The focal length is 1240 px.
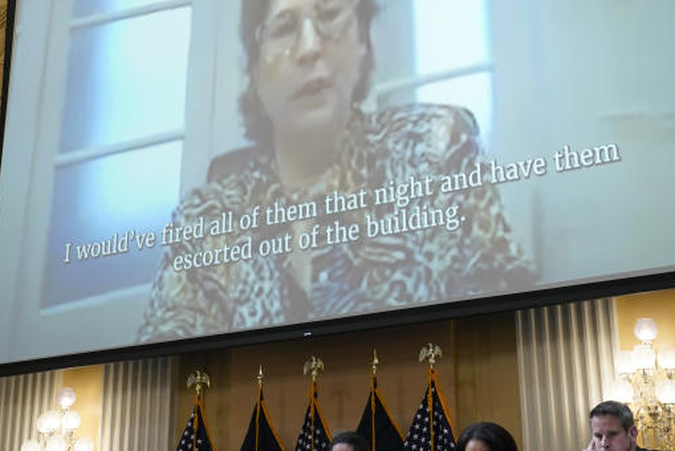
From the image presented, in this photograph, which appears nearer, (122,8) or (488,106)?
(488,106)

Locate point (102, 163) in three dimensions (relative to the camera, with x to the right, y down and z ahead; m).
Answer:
(-1.43, -0.37, 7.48)

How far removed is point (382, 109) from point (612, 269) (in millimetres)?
1557

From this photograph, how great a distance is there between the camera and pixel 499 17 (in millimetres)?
6417

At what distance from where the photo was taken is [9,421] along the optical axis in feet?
25.8

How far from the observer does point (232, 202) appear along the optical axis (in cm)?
693

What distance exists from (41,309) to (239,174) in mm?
1515

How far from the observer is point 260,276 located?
669cm

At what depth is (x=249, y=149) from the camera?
6.97 meters

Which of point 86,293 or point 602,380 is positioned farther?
point 86,293

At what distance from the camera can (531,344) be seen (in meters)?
6.33

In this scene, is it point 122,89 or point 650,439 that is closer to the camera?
point 650,439

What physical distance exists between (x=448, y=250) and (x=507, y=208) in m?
0.35

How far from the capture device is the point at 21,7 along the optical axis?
26.9 ft

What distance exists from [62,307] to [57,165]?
930 millimetres

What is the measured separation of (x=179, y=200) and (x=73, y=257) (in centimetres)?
79

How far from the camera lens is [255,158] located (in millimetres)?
6929

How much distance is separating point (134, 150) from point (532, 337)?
264 centimetres

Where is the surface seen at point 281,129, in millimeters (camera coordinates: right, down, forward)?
(-311, -536, 6882)

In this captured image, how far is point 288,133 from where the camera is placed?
22.5 feet

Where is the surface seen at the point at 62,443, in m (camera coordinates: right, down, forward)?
(-1.63, 1.29, 7.39)
